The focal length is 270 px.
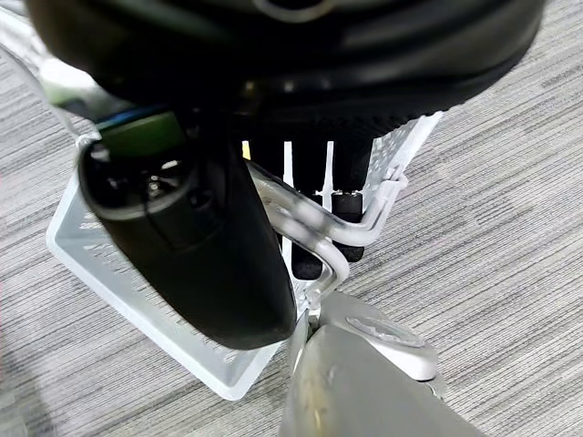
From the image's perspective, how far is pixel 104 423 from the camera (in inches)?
20.59

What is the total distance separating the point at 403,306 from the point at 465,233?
0.197 meters

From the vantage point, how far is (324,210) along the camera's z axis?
10.9cm

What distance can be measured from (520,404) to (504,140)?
532mm

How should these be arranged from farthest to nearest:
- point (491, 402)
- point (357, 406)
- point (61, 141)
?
point (61, 141)
point (491, 402)
point (357, 406)

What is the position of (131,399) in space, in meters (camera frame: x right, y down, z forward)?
(-0.305, 0.333, 0.529)

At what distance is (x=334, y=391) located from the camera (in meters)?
0.104

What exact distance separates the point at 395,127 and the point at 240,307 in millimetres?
60

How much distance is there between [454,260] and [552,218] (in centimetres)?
22.9

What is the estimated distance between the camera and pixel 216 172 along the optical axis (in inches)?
2.20

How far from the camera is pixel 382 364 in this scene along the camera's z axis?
0.421 ft

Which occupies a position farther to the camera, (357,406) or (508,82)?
(508,82)

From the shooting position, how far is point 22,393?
52.8 cm

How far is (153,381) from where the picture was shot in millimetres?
533

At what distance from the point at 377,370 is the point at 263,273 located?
8.5cm

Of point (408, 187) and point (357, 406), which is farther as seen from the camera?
point (408, 187)

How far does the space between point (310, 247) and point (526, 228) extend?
66.0 centimetres

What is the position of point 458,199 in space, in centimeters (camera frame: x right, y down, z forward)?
(35.1, -5.6, 57.1)

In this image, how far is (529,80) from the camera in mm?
605

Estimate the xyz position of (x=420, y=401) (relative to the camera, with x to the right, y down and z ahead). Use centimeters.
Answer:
(5.3, 7.1, 11.1)

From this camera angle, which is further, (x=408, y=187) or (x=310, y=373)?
(x=408, y=187)

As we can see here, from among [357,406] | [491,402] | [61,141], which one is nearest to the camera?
[357,406]

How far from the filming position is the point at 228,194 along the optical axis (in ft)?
0.189
